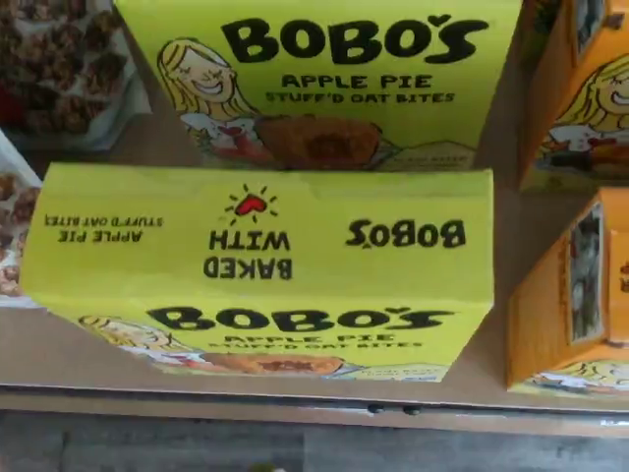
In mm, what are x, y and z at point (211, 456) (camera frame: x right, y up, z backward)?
(-191, -361, -1026)

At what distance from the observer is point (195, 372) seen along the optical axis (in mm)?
324

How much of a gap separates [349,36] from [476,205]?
0.092m

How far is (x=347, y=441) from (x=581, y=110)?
33.13 inches

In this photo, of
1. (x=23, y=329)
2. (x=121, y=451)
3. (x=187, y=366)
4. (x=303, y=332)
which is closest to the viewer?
(x=303, y=332)

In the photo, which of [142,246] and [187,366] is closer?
[142,246]

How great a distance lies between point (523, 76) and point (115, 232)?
280 millimetres

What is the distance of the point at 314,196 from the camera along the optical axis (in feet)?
0.644

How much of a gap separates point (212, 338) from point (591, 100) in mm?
193

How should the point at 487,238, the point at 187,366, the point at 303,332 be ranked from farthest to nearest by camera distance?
the point at 187,366, the point at 303,332, the point at 487,238

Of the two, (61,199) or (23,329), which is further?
(23,329)

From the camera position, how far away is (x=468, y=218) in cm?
18.9

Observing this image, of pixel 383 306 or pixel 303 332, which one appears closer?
pixel 383 306

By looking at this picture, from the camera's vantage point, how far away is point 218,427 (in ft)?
3.414

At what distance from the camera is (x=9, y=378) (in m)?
0.345

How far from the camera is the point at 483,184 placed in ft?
0.637

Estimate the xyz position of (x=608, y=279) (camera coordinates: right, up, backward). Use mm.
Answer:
(88, -10, -183)

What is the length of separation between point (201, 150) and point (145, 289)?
0.527 ft

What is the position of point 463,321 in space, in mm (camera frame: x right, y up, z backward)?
(47, -25, -200)

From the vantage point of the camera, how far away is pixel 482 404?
1.045 feet

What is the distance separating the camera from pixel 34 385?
0.343 m

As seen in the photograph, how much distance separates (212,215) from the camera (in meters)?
0.197
